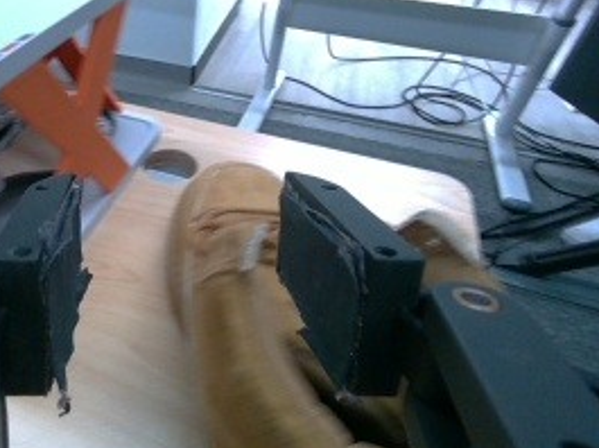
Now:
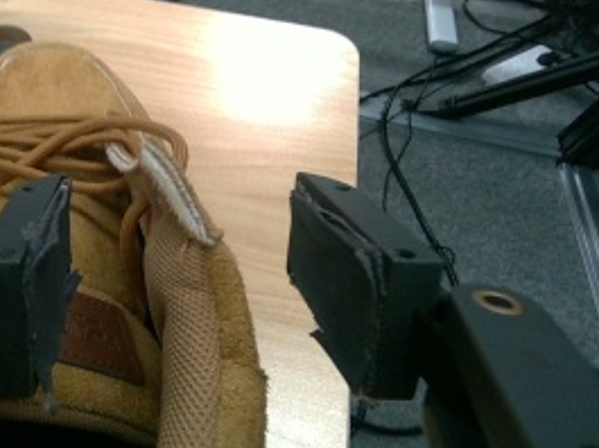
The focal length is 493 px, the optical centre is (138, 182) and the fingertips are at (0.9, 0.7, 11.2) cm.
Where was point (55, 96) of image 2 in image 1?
[261, 198]
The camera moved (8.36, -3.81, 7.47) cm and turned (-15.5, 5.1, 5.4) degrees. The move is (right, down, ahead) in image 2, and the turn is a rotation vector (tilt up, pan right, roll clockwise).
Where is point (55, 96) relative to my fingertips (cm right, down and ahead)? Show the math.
Same point in image 1: (261, 198)
Lens distortion: small
Corrected for the turn = (261, 198) rotated by (15.5, -5.1, -5.4) degrees = (213, 53)
Parallax in x = 213 − 55 = 158 px
Pixels from centre = 213 − 138 = 75 px
Depth = (focal length × move right − pixels from centre × move ahead) / parallax = (493 × 8.36 − 75 × 7.47) / 158 = (4121.48 − 560.25) / 158 = 3561.23 / 158 = 22.5 cm
Right of the camera = (x − centre x) × depth / focal length = (55 − 138) × 22.5 / 493 = -3.8 cm
Down from the camera = (y − centre y) × depth / focal length = (96 − 182) × 22.5 / 493 = -3.9 cm
Offset = (right, down, depth) − fingertips = (-3.8, -3.9, 22.5) − (0.9, 0.7, 11.2) = (-4.7, -4.6, 11.3) cm
Would closing now pinch that exact spot? no
